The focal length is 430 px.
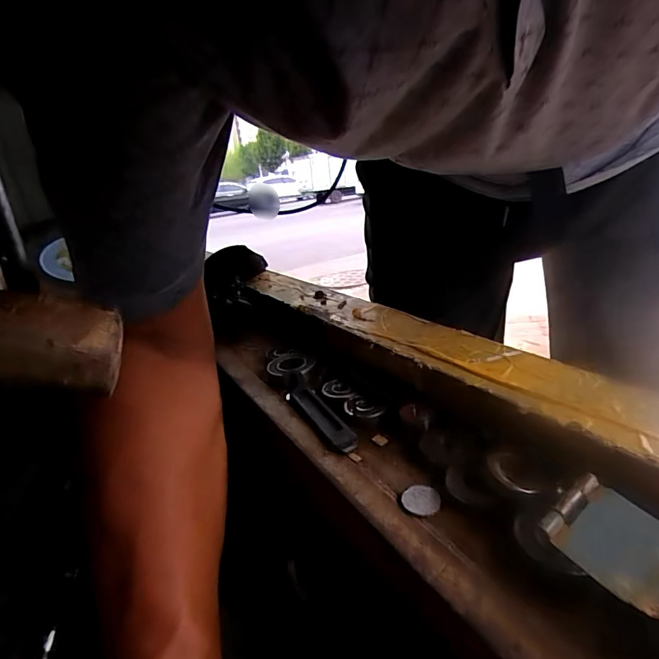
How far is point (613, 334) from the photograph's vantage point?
421mm

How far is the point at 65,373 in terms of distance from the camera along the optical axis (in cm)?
15.1

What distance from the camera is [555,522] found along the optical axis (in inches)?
5.93

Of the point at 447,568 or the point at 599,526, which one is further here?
the point at 447,568

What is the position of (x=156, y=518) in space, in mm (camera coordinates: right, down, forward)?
(-93, 101, 231)

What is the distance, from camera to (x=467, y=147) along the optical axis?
0.270 metres

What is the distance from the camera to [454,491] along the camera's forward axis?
8.03 inches

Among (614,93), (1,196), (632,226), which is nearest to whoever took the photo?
(614,93)

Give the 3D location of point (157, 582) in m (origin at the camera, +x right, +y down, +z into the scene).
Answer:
(-0.086, 0.126, 0.215)

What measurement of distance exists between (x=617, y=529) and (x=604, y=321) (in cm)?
34.2

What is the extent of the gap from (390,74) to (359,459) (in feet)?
0.636

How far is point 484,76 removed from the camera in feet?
0.660

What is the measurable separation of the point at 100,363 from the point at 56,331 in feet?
0.058

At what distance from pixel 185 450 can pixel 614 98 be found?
0.338 meters

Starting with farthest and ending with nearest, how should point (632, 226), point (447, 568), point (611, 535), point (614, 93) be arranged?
1. point (632, 226)
2. point (614, 93)
3. point (447, 568)
4. point (611, 535)

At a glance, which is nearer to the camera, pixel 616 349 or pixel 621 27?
pixel 621 27

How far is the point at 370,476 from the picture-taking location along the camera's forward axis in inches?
9.15

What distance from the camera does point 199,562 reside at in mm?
236

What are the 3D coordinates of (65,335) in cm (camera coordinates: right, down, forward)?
(-9.1, 0.2, 14.9)

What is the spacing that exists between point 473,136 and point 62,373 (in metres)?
0.244

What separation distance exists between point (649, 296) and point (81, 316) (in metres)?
0.459

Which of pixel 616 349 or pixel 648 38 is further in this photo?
pixel 616 349

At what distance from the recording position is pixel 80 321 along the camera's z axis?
155 mm
